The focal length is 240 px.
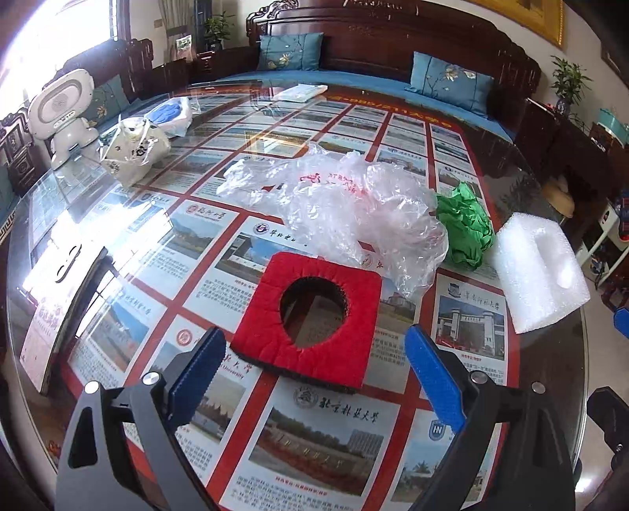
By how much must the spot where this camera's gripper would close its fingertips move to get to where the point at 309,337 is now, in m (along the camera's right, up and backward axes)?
(-0.004, -0.010, -0.010)

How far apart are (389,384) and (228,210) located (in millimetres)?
190

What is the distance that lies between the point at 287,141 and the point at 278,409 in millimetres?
310

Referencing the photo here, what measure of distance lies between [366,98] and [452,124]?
0.225 meters

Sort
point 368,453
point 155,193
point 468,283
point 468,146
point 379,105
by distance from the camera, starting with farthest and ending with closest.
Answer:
point 379,105 → point 468,146 → point 155,193 → point 468,283 → point 368,453

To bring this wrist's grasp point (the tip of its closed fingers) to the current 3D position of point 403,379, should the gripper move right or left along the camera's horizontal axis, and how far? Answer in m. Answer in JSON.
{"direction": "right", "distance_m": 0.052}

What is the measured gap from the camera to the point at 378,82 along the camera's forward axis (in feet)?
3.510

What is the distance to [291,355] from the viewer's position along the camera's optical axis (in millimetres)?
106

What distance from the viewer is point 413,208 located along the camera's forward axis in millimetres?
127

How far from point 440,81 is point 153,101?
4.696 ft

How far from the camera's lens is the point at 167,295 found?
152mm

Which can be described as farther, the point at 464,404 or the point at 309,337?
the point at 309,337

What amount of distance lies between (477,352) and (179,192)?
1.024ft

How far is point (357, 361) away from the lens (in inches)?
4.09

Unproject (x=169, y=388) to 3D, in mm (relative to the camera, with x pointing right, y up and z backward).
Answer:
(-49, -42, -62)

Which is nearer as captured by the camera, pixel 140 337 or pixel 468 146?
pixel 140 337

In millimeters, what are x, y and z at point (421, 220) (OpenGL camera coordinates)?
(59, 24, -126)

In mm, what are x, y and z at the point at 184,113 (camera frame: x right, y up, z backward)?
(-241, 275, -333)

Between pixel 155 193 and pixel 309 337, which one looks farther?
pixel 155 193

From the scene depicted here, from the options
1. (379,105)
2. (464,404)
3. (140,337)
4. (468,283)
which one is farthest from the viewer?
(379,105)

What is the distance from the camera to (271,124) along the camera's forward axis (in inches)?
13.60

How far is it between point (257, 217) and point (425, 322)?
156 millimetres

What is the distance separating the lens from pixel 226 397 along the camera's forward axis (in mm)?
114

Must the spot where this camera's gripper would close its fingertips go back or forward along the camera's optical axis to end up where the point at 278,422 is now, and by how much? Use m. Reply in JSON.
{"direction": "back", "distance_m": 0.022}

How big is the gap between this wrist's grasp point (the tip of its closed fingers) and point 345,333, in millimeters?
23

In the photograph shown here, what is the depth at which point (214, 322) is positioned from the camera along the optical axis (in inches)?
5.60

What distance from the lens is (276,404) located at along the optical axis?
115 mm
